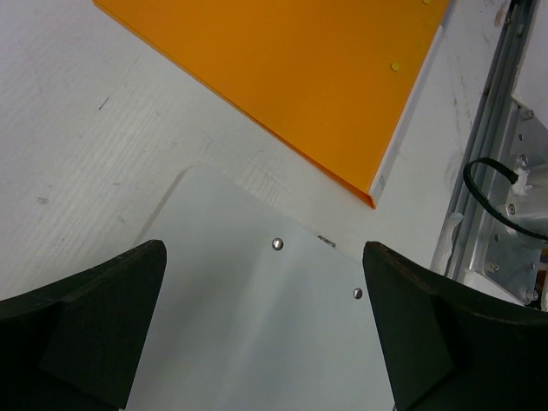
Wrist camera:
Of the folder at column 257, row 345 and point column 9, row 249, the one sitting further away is the folder at column 257, row 345.
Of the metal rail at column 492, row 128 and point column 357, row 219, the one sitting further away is the metal rail at column 492, row 128.
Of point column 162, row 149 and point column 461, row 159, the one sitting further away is point column 461, row 159.
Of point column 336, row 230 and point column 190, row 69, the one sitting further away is point column 336, row 230.
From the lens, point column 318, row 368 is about 22 centimetres away.
